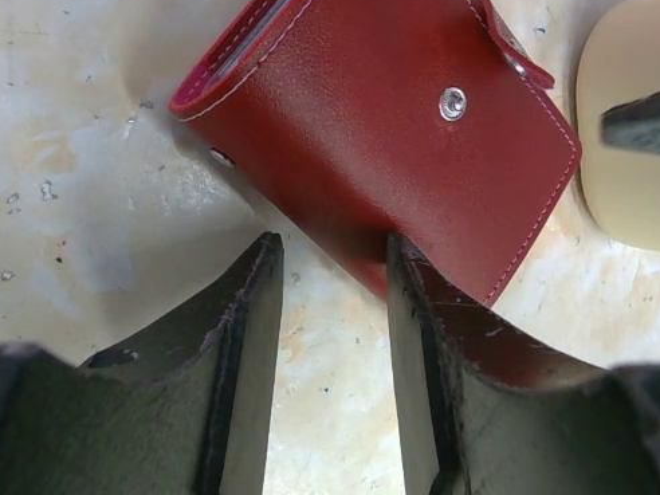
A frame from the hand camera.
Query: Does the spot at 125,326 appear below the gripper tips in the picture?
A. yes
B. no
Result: A
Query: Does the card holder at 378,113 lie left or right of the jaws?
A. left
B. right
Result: B
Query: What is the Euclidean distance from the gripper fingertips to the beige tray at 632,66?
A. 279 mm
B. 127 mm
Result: B
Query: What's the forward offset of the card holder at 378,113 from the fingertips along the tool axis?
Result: 18 mm
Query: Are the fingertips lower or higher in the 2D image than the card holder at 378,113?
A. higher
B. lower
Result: B
